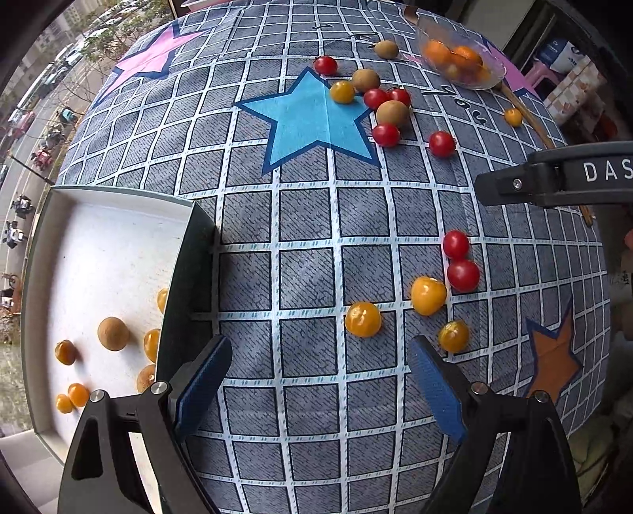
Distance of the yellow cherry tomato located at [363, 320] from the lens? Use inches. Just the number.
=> 5.3
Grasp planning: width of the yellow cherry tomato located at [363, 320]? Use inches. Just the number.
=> 0.8
